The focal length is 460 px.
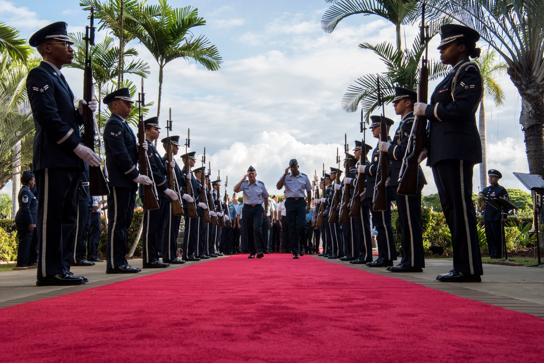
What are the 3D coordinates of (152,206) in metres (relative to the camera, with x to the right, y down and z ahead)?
(-1.54, 0.32, 5.87)

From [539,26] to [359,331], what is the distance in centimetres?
964

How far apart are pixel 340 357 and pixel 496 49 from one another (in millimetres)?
10073

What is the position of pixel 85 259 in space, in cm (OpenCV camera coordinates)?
(-391, 163, 956)

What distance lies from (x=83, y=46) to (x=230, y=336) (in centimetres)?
1229

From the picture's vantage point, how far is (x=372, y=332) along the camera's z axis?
1713 millimetres

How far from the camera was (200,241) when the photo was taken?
385 inches

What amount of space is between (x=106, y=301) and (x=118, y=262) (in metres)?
2.83

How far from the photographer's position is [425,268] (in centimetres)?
585

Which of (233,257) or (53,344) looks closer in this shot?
(53,344)

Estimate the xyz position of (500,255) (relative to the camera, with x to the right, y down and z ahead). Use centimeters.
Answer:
(499, 161, 992)

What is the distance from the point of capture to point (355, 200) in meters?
7.36

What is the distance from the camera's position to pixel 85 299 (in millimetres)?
2715

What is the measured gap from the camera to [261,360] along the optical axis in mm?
1343

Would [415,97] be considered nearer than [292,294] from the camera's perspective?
No

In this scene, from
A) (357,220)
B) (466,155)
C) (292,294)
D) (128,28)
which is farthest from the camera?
(128,28)

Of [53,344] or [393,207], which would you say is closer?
[53,344]

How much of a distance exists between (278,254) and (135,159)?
971 centimetres

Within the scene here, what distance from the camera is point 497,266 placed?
660 cm

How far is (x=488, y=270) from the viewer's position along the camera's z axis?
18.7 feet

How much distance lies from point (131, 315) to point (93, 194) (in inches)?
104

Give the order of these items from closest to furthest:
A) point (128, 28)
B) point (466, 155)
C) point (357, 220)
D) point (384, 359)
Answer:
1. point (384, 359)
2. point (466, 155)
3. point (357, 220)
4. point (128, 28)

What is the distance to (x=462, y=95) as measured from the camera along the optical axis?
3941mm
